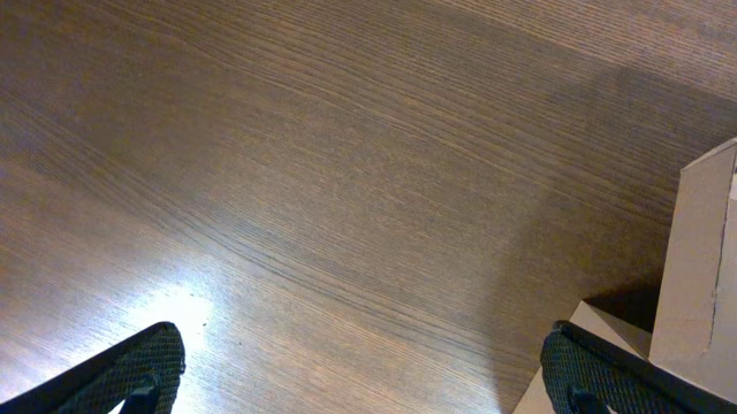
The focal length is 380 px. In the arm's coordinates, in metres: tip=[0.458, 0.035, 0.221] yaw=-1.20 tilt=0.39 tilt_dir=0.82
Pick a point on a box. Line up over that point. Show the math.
Box: pixel (694, 332)
Going straight down, the gripper lands at: (415, 218)
Error right in the image ~ 0.145 m
Error up in the image ~ -0.037 m
Image right, in the arm's axes = (cos(yaw), sin(yaw)) = (cos(-1.20), sin(-1.20)) = (0.362, -0.932)
Image up, in the arm's axes = (-sin(yaw), cos(yaw)) = (0.932, 0.362)
Move = error right * image right + error up * image up = 0.145 * (0.362, -0.932) + (-0.037) * (0.932, 0.362) = (0.018, -0.149) m
Goal = tip + move = (0.458, 0.035) + (0.018, -0.149) = (0.476, -0.114) m
Distance to move = sqrt(0.018**2 + (-0.149)**2) = 0.150 m
Lined up already (within 0.02 m)? 0.150 >= 0.02, so no
